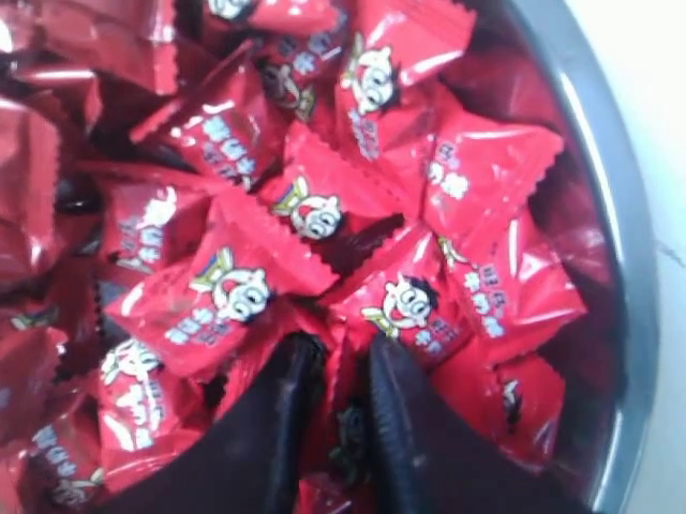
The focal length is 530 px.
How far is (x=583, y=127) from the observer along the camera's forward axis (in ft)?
0.30

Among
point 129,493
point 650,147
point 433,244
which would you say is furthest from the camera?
point 650,147

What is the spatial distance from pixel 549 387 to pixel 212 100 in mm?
90

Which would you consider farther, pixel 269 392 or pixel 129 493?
pixel 269 392

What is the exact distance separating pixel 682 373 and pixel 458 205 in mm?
93

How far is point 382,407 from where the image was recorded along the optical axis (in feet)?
0.31

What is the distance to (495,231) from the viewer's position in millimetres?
108

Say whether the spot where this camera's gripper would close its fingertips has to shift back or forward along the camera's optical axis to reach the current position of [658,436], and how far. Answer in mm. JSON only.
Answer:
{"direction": "forward", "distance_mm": 33}

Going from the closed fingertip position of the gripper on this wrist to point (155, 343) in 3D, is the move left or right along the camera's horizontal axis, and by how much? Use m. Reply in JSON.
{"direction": "left", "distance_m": 0.038}

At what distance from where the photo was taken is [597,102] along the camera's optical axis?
0.300 ft

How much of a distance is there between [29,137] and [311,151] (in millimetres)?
51

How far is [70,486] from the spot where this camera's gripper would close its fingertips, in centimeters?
7.0

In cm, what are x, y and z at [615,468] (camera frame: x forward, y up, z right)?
(10.8, -4.8, 5.6)

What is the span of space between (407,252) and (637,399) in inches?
2.10

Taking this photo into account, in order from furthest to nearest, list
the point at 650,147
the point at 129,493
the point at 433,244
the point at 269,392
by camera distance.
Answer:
1. the point at 650,147
2. the point at 433,244
3. the point at 269,392
4. the point at 129,493

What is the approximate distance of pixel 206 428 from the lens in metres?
0.12

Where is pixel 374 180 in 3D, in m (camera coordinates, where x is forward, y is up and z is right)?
(0.112, 0.011, 0.007)

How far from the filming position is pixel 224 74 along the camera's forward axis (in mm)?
101

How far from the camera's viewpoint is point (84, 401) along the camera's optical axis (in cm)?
12.4

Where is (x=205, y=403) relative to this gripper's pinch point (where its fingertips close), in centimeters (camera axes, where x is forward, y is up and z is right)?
(0.5, -0.8, -3.1)

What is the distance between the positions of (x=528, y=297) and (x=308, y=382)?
0.153ft

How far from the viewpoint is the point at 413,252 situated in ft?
0.36

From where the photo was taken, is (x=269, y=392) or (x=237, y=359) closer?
(x=269, y=392)

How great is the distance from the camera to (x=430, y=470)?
6.8cm

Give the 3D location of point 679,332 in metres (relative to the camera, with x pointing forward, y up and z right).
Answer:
(0.146, -0.027, 0.092)

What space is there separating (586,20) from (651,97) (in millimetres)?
25
